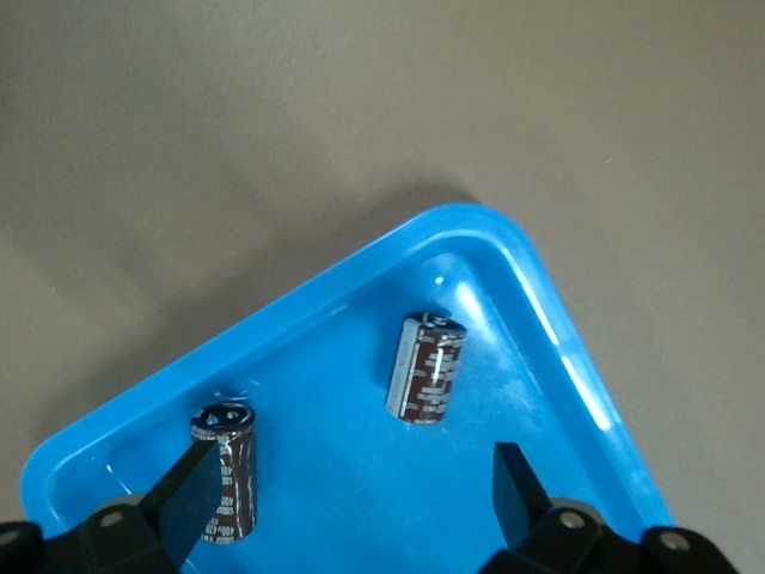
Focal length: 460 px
Prompt: Would the tool's pointing direction hit within 0.024 m of the tray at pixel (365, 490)?
Response: no

Prompt: Relative to the hand, does the large dark brown capacitor at pixel (227, 423) fall on the left or right?
Response: left

Prompt: At what distance from the camera does the large dark brown capacitor at pixel (227, 423) appear?
Response: about 0.213 m

